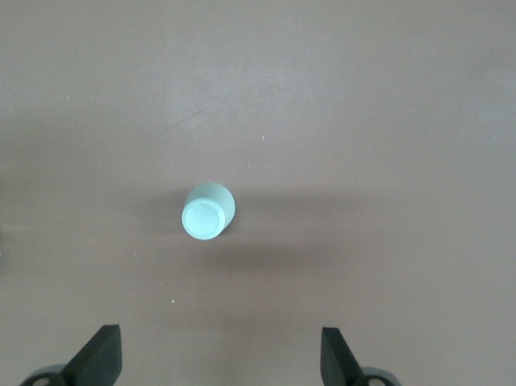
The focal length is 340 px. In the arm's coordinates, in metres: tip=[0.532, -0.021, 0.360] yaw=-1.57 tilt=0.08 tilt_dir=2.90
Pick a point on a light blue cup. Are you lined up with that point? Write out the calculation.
Light blue cup: pixel (208, 210)
Where the gripper would land: (242, 205)
Offset right in the image ≈ -0.041 m
Offset up in the image ≈ 0.009 m
Image right, in the arm's axes = (cos(yaw), sin(yaw)) = (cos(-1.57), sin(-1.57)) = (0.001, -1.000)
Image up, in the arm's axes = (-sin(yaw), cos(yaw)) = (1.000, 0.001)
Move = offset right × image right + offset up × image up = -0.041 × (0.001, -1.000) + 0.009 × (1.000, 0.001) = (0.009, 0.041) m
Target = tip + move = (0.532, -0.021) + (0.009, 0.041) = (0.541, 0.020) m
Length of the move = √(0.009² + 0.041²) = 0.042 m
Lined up (within 0.02 m)? 0.042 ≥ 0.02, so no
